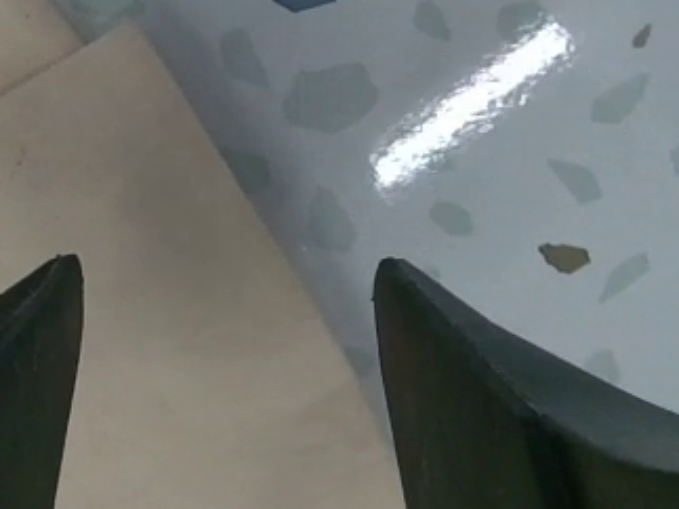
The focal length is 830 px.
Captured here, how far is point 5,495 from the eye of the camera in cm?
9.9

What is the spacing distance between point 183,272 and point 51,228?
32mm

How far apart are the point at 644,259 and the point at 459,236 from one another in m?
0.04

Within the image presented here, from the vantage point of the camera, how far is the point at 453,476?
0.10m

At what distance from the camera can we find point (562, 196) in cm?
19.5

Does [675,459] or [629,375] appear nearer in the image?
[675,459]

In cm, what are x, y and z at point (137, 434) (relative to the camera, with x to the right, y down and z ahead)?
(-5.1, 4.5, 20.9)

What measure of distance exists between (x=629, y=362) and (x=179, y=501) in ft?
0.39

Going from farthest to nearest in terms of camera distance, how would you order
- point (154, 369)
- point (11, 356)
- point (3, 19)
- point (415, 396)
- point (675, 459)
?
1. point (154, 369)
2. point (3, 19)
3. point (415, 396)
4. point (11, 356)
5. point (675, 459)

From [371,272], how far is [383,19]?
59mm

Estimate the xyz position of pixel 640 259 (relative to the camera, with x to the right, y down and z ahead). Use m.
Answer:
(0.070, 0.001, 0.204)

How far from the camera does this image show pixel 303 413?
21.2 centimetres

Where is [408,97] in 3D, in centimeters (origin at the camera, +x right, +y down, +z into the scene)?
(1.5, -3.4, 18.0)

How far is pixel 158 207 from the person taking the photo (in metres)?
0.18

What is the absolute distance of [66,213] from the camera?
0.18 m

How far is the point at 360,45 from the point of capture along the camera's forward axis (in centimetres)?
17.4

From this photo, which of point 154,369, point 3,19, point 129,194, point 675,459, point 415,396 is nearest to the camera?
point 675,459

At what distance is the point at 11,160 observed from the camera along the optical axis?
0.17 metres

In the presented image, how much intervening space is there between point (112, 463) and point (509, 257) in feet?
0.37

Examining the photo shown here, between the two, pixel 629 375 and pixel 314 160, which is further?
pixel 629 375

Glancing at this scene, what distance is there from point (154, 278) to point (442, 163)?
0.233ft

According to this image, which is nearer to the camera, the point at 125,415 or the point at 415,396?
the point at 415,396

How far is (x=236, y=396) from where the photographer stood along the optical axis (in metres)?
0.21
